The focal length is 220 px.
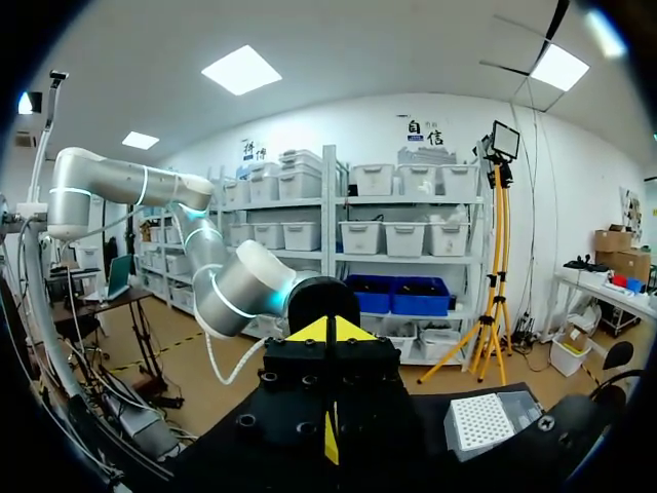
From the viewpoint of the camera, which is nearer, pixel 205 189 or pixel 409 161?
pixel 205 189

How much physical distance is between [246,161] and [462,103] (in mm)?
2668

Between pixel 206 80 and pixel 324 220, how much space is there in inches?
75.86

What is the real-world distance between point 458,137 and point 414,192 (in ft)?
3.311

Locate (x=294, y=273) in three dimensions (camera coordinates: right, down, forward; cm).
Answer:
(-6.8, 5.9, 37.3)

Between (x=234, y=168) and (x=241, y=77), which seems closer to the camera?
(x=241, y=77)

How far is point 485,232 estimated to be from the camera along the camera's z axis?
48.64 inches

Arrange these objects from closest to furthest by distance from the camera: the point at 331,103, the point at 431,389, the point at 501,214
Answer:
the point at 501,214, the point at 431,389, the point at 331,103

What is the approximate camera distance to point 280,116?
2344mm

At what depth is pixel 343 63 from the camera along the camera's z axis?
1.479 metres

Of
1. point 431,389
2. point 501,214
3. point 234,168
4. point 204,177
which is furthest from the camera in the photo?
point 204,177

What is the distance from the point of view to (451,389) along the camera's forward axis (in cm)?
112.0

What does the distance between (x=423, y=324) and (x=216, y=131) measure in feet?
12.136

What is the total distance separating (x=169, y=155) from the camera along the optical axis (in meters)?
3.178

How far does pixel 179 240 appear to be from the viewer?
2.352m

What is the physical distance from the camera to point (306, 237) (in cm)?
173.2

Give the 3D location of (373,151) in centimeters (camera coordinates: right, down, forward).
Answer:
(40.1, -88.3, 201.0)

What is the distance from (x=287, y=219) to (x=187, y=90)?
1.942 m

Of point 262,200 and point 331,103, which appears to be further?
point 331,103

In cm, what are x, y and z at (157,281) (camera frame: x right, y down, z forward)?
(-281.3, 67.1, 258.7)

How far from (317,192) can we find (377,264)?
34.46 inches

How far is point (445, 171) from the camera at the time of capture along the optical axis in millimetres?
1336

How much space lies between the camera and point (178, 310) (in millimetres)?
2435
